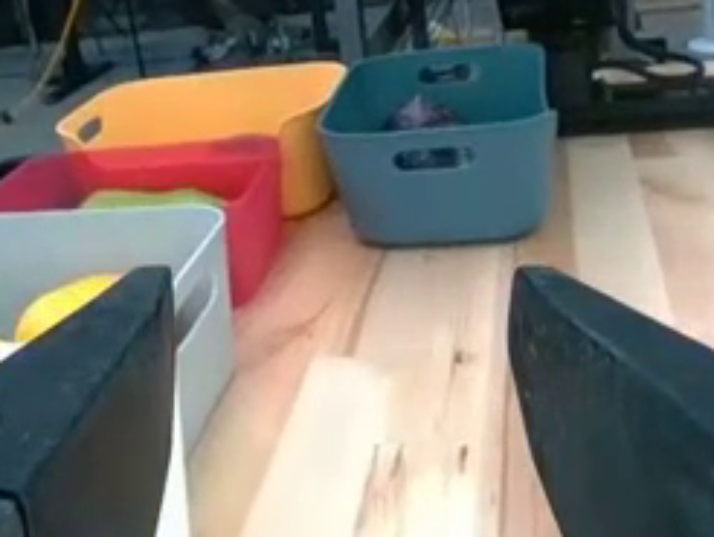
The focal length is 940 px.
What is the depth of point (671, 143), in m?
0.678
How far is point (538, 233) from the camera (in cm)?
57.3
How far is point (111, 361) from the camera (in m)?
0.080
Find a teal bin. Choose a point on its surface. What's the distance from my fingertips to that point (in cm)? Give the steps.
Where the fingertips would meet: pixel (343, 315), depth ~ 11.0 cm
Teal bin: pixel (436, 184), depth ~ 55.7 cm
Forward = object depth - fingertip depth = 55.7 - 11.0 = 44.7 cm
Right of the fingertips ~ 9.7 cm
Down from the fingertips ~ 0.1 cm
Straight-line distance = sqrt(forward**2 + right**2 + down**2) = sqrt(44.7**2 + 9.7**2 + 0.1**2) = 45.7 cm
